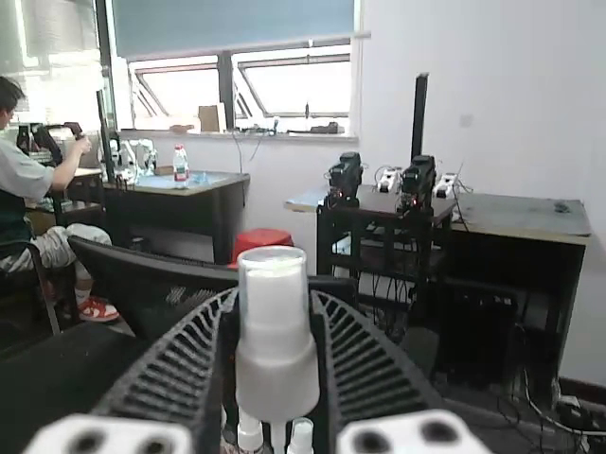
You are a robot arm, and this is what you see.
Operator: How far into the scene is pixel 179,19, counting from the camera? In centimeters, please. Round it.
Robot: 233 cm
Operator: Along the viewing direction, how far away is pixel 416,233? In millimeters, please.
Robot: 1193 mm
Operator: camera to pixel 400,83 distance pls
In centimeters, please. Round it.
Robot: 179 cm
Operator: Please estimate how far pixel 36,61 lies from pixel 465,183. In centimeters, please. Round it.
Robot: 239 cm
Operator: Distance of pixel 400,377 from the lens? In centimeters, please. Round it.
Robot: 9 cm
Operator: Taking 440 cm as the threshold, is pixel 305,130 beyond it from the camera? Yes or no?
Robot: No
